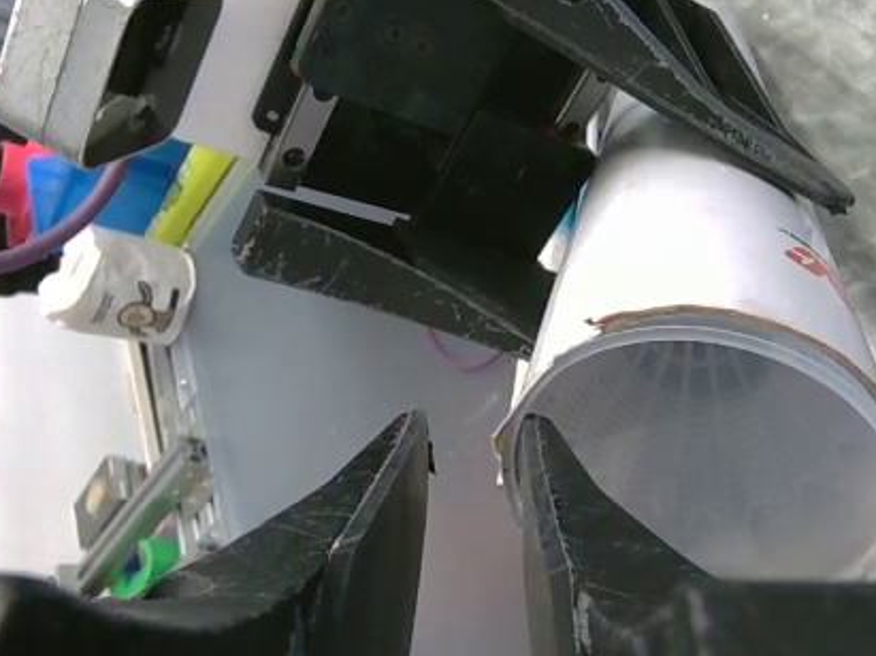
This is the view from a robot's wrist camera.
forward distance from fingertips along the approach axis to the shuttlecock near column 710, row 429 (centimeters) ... 0.9
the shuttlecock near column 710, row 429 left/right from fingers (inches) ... 1.8 right
